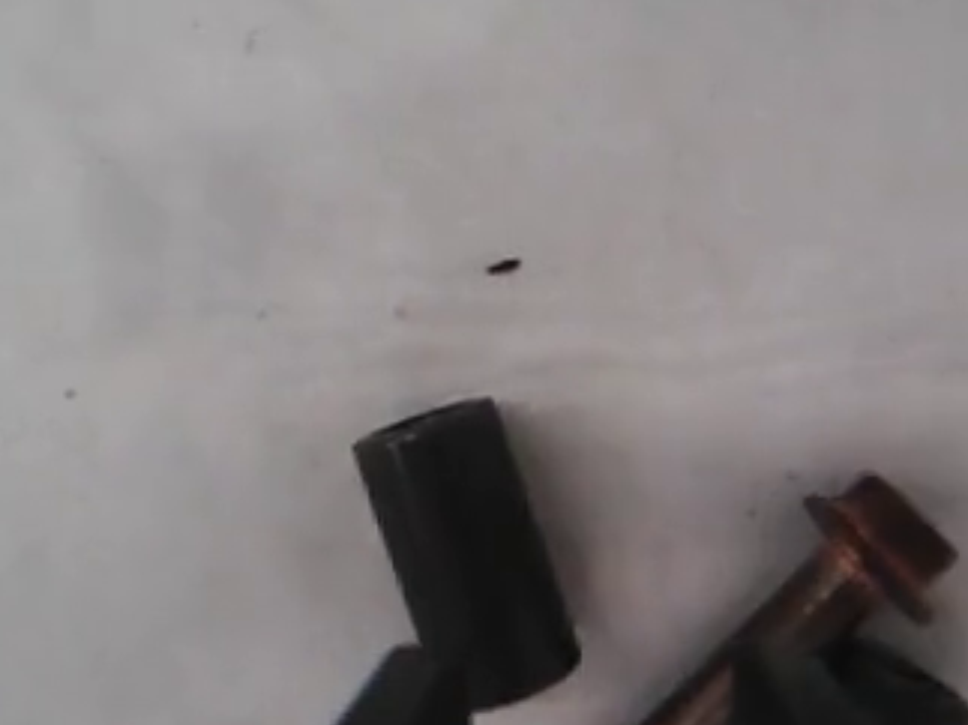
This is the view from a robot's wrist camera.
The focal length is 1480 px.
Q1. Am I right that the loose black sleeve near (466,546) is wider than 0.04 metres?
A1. No.

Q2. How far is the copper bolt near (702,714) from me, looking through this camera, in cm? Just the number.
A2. 17.1

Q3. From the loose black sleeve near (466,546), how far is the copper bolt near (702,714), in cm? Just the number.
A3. 3.5

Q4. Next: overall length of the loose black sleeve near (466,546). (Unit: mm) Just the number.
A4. 33

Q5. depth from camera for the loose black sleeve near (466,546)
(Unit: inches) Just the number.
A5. 6.3

